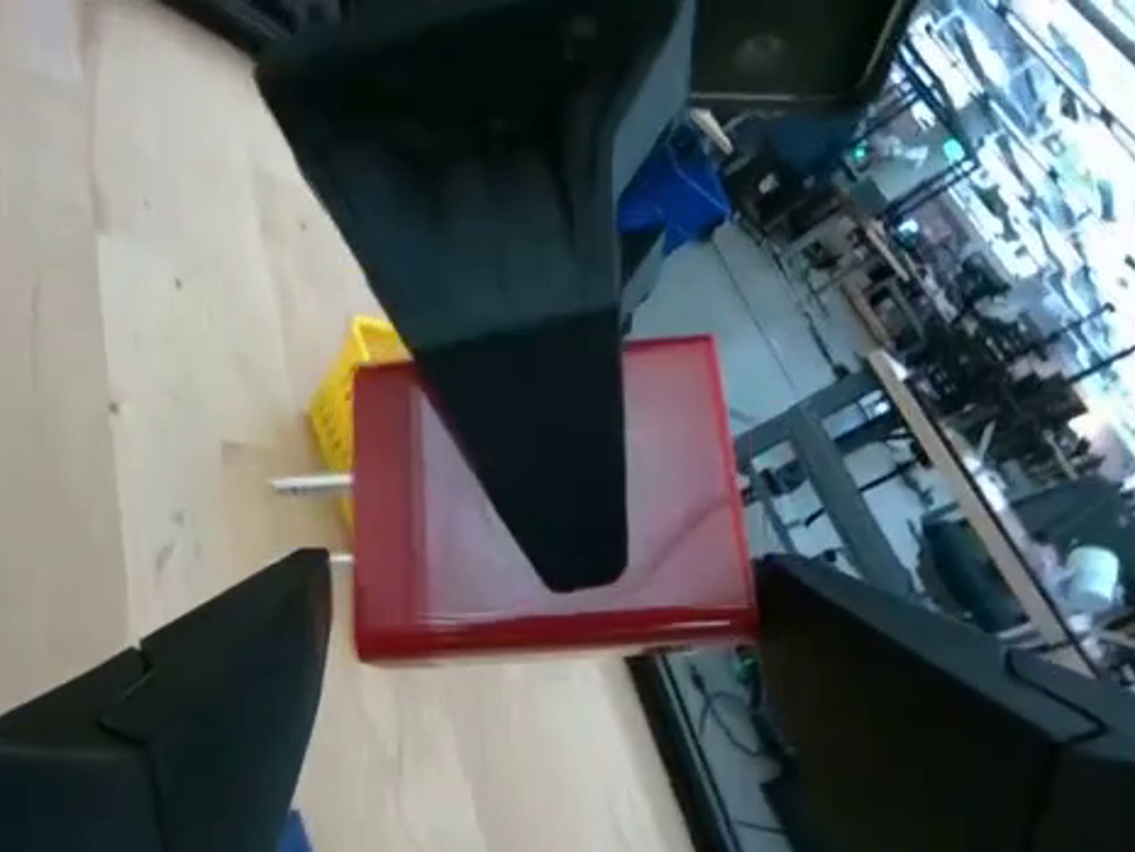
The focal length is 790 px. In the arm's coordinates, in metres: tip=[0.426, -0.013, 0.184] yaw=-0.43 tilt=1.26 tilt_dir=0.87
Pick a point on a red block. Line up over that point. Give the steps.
Red block: pixel (452, 599)
Going straight down, the gripper lands at: (537, 577)
Gap right in the image ≈ -0.015 m
Gap up in the image ≈ -0.010 m
Image right, in the arm's axes = (cos(yaw), sin(yaw)) = (cos(-0.43), sin(-0.43)) = (0.909, -0.417)
Image up, in the arm's axes = (-sin(yaw), cos(yaw)) = (0.417, 0.909)
Move = gap right × image right + gap up × image up = -0.015 × (0.909, -0.417) + (-0.010) × (0.417, 0.909) = (-0.018, -0.003) m
Target = tip + move = (0.426, -0.013) + (-0.018, -0.003) = (0.408, -0.016) m
Distance to move = √((-0.018)² + (-0.003)²) = 0.018 m
Already lined up (within 0.02 m)? 0.018 < 0.02, so yes
